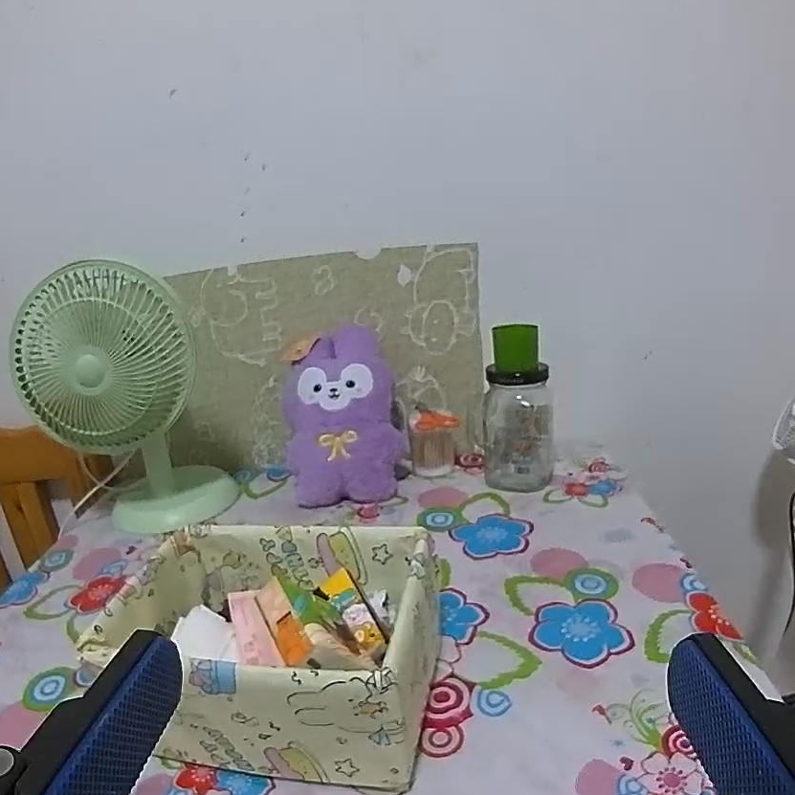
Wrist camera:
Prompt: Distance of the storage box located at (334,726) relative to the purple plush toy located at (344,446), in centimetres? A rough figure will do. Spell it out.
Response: Forty-one centimetres

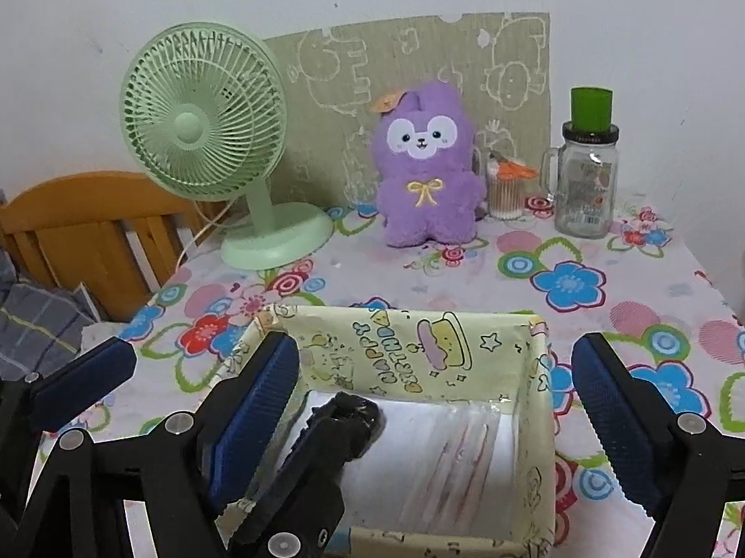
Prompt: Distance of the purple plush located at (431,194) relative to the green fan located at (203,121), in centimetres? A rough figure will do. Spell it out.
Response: Twenty-eight centimetres

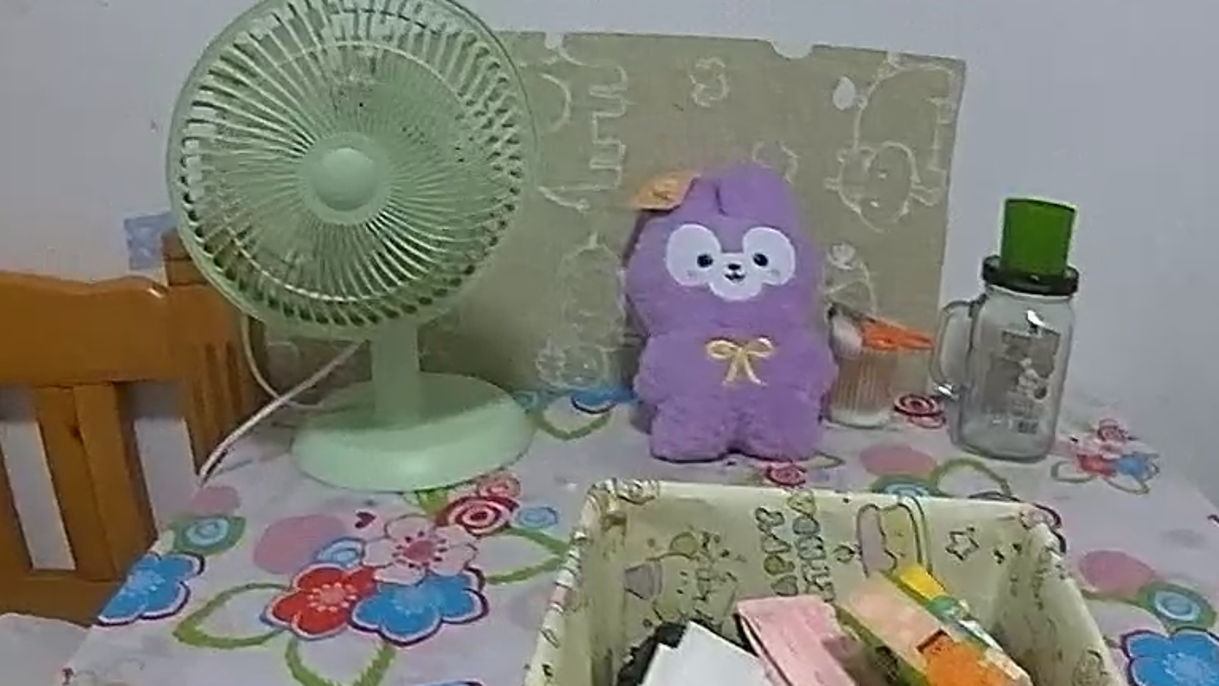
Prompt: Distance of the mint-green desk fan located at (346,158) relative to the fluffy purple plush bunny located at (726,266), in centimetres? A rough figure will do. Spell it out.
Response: Twenty-eight centimetres

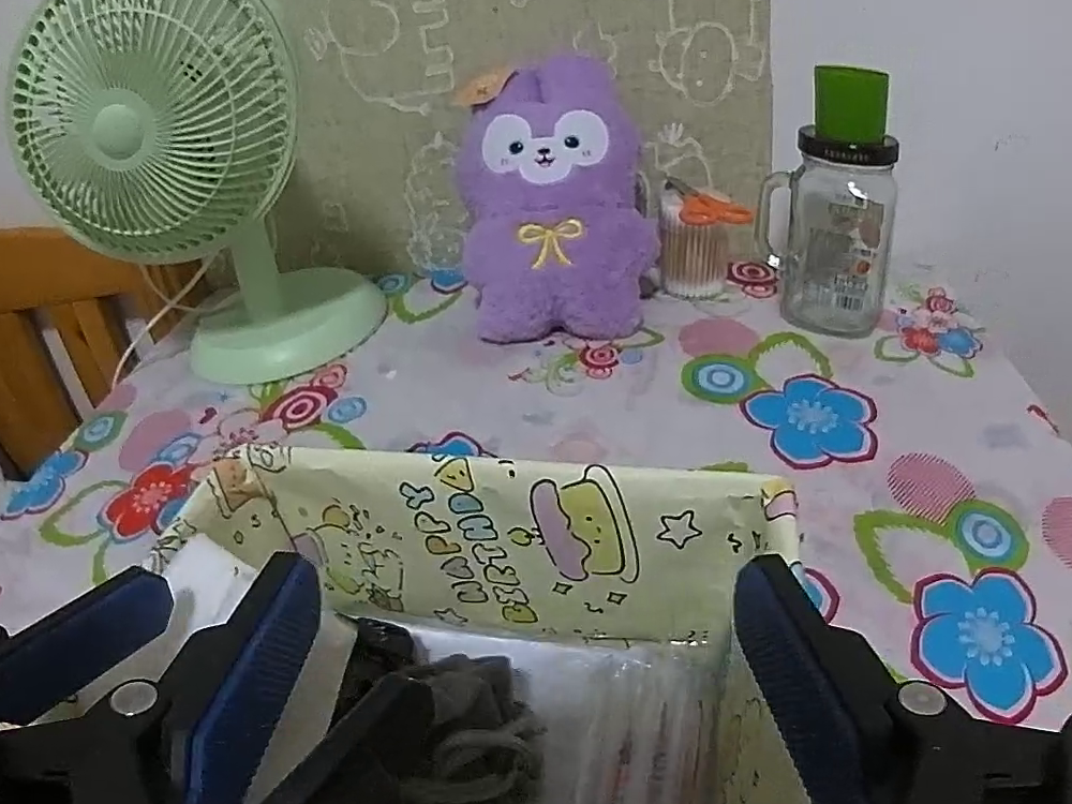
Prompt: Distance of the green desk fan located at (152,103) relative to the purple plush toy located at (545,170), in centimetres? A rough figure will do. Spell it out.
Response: Twenty-six centimetres

